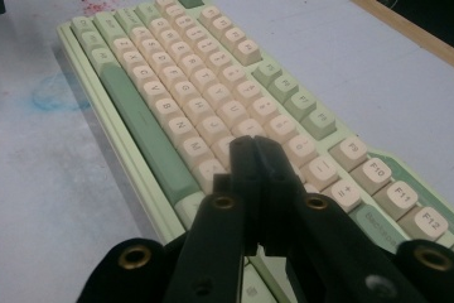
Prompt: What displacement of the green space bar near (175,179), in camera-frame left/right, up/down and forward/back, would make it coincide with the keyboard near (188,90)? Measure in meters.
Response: right: 0.001 metres, up: 0.059 metres and forward: 0.040 metres

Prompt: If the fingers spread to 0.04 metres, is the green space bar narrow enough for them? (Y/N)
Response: Y

